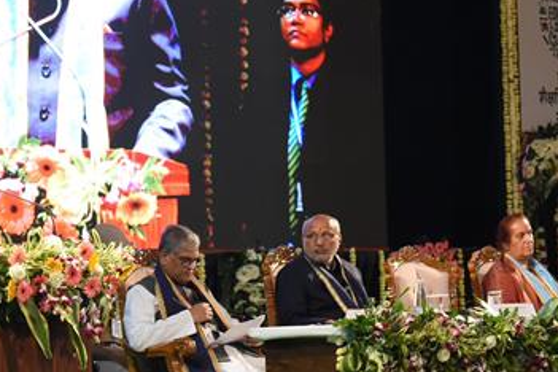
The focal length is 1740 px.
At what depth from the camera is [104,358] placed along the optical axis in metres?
8.04

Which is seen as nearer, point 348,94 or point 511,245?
point 511,245

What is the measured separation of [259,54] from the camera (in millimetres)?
9330

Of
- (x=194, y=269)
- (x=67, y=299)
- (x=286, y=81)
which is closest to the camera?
(x=67, y=299)

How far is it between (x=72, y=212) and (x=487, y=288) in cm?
201

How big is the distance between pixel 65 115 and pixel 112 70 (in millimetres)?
355

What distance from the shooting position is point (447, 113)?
412 inches

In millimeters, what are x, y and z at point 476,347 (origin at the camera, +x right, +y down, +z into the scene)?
(685, 560, 6060)

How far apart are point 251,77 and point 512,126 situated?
1924 mm

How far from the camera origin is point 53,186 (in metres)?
8.45

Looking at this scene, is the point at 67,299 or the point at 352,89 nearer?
the point at 67,299

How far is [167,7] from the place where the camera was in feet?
29.3

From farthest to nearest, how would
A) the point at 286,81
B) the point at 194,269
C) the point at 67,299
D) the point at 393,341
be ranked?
the point at 286,81
the point at 194,269
the point at 393,341
the point at 67,299

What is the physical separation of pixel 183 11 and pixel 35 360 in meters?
4.65

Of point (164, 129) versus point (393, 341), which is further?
point (164, 129)

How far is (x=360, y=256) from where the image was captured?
9.56m

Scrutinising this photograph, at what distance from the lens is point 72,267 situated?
4.52 metres

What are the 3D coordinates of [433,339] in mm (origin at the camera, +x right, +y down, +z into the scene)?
(528, 525, 5975)

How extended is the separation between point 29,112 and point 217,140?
113 cm

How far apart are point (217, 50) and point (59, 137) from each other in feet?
3.66

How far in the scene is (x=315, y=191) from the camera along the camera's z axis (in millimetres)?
9453

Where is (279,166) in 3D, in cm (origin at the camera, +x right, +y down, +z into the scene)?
(0, -11, 936)

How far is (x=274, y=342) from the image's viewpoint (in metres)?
6.41
